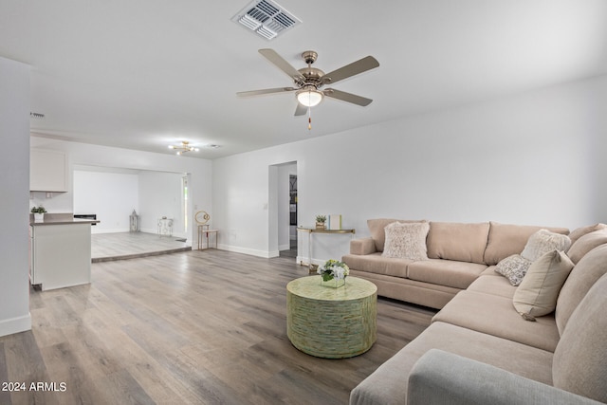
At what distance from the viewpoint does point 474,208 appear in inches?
148

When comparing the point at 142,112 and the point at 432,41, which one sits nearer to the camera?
the point at 432,41

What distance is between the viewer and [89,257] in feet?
14.9

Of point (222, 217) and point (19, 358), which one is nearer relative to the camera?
point (19, 358)

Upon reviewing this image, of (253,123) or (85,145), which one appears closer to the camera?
(253,123)

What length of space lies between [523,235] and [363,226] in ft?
7.33

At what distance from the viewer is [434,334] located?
1644mm

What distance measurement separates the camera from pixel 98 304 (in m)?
3.49

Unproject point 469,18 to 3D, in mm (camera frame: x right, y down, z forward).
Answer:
(1189, -1322, 2045)

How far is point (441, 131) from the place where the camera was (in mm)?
4043

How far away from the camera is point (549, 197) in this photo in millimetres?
3262

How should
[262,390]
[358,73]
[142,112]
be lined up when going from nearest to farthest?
[262,390]
[358,73]
[142,112]

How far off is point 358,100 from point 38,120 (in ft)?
16.4

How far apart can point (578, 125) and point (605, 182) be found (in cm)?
67

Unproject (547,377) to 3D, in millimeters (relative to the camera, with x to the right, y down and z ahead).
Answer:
(1052, 751, 1226)

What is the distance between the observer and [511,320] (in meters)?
1.80

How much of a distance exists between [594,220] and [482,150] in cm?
134

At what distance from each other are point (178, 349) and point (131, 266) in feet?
13.4

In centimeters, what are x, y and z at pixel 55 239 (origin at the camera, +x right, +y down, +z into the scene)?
(-370, 55, 425)

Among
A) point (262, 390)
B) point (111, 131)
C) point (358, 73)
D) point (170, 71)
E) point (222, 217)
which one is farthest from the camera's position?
point (222, 217)

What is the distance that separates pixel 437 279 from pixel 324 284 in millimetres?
1369

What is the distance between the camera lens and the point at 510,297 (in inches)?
88.3

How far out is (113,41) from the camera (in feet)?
7.61
